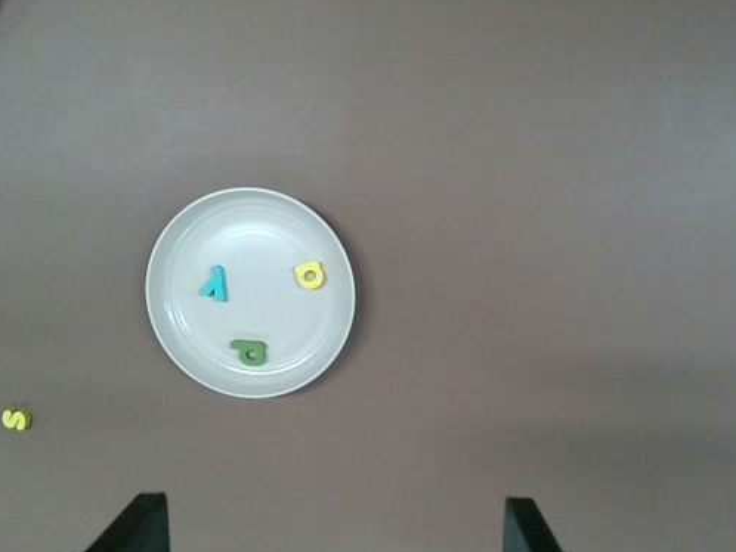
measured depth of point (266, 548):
59 cm
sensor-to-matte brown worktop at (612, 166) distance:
52 cm
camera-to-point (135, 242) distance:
56 cm
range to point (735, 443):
53 cm
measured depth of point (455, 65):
52 cm
